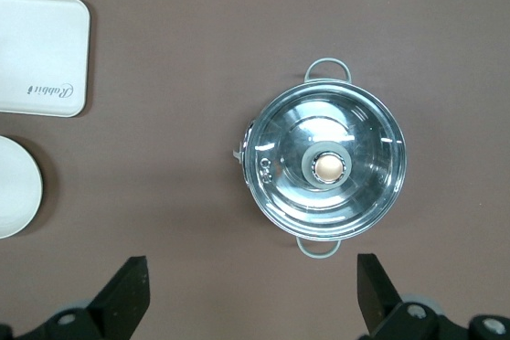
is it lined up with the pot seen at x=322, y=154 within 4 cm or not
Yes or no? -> No.
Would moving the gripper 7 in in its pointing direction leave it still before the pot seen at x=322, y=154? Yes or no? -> Yes.
